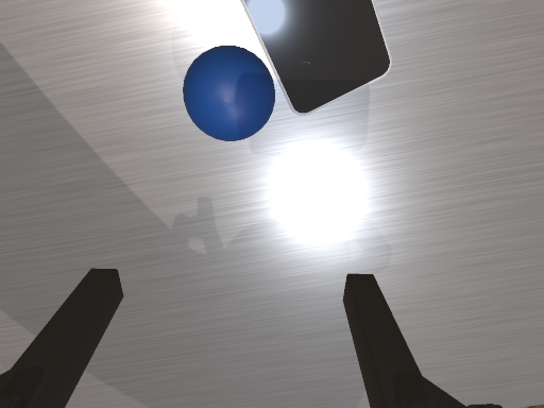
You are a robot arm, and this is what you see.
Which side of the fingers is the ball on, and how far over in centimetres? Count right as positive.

-1.0

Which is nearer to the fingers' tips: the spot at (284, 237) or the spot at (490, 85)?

spot at (284, 237)

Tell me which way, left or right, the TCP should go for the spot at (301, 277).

right

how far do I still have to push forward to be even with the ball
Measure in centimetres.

10.0

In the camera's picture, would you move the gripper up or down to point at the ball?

up

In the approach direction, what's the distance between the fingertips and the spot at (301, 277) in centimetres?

15.4

